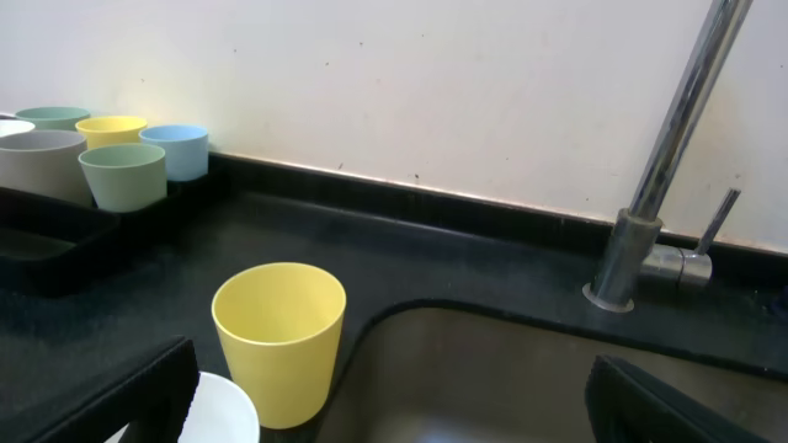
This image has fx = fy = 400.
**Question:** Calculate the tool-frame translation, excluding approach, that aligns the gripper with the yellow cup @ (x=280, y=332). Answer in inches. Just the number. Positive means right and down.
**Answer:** -3.1, 4.7

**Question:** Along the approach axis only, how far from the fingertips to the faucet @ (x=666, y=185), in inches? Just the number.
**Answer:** 10.1

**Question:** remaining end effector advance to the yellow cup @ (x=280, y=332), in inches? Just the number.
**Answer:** 5.4

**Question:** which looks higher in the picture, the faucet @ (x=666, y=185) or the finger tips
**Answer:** the faucet @ (x=666, y=185)

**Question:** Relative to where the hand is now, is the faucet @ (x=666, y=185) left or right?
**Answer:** right

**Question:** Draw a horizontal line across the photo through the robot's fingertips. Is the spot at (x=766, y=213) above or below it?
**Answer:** above

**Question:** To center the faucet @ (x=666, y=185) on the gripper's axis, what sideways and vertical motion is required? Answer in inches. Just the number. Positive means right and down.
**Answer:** 9.1, 2.2

